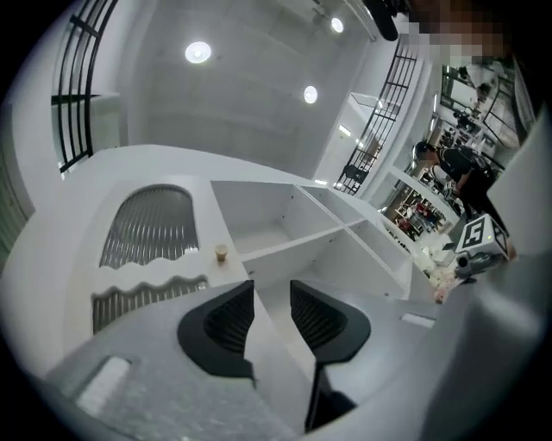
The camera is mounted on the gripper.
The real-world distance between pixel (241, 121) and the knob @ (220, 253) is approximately 16.4 ft.
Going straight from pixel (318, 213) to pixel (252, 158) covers 16.3 ft.
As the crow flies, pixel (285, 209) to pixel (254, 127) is 15.4 ft.
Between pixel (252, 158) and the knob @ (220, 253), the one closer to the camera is the knob @ (220, 253).
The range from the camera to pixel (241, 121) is 12.4 ft.
